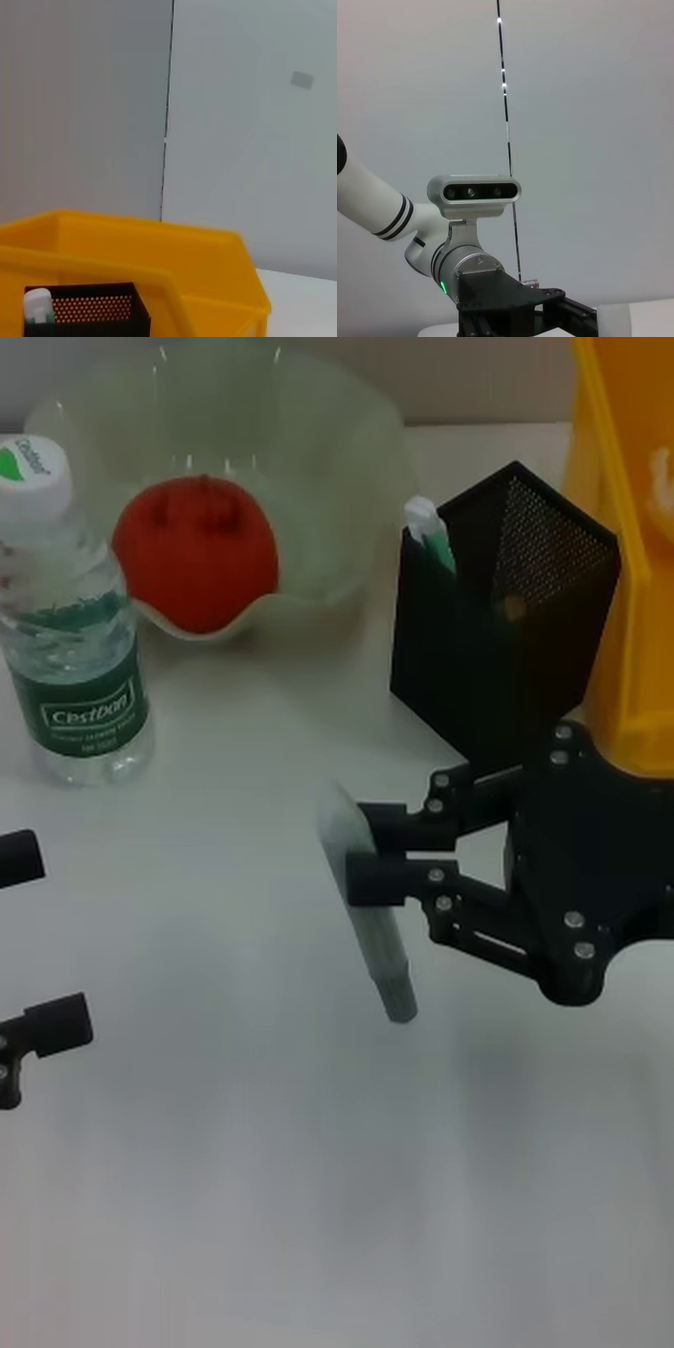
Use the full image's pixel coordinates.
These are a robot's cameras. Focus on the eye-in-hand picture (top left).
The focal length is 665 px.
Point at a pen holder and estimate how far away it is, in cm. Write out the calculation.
Location: (87, 326)
Edges: (23, 325), (150, 325)
Apparent size = 150 - 23 = 127 px
Physical size ~ 7.1 cm
Depth = focal length * physical size / apparent size = 665 * 7.1 / 127 = 37.2 cm
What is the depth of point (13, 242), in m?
0.566
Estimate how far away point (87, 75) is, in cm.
77.9
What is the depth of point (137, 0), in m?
0.878
